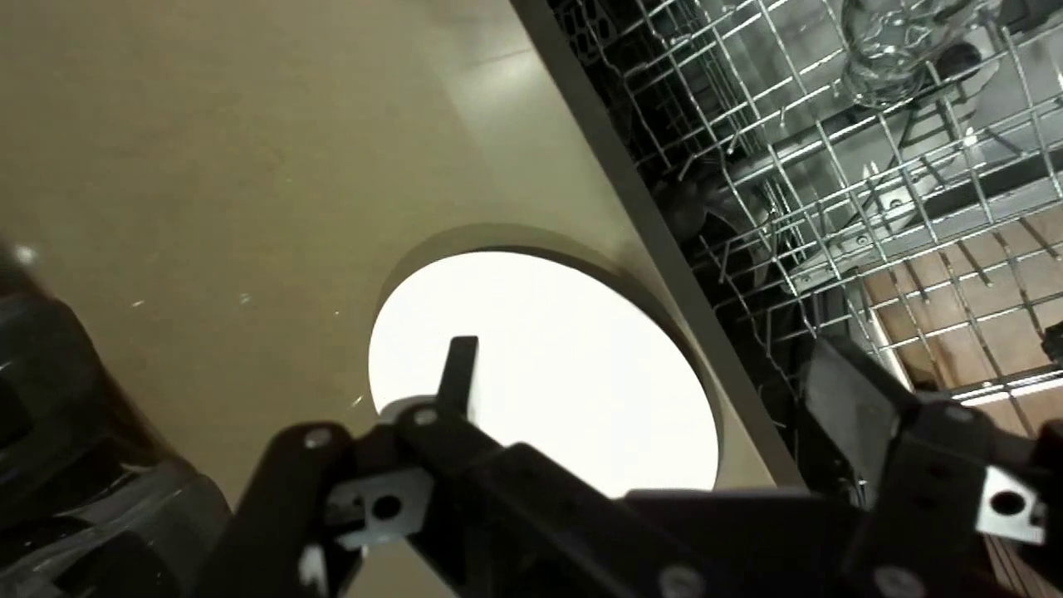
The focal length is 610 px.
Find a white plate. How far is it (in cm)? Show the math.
Pixel: (574, 366)
Opposite edges: (383, 305), (715, 427)
Apparent size = sqrt((715 - 383)^2 + (427 - 305)^2) = 354 px
Actual size: about 18.7 cm
Depth = focal length * actual size / apparent size = 610 * 18.7 / 354 = 32.2 cm
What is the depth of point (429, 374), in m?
0.354
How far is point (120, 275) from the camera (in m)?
0.448
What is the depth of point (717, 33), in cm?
52.8
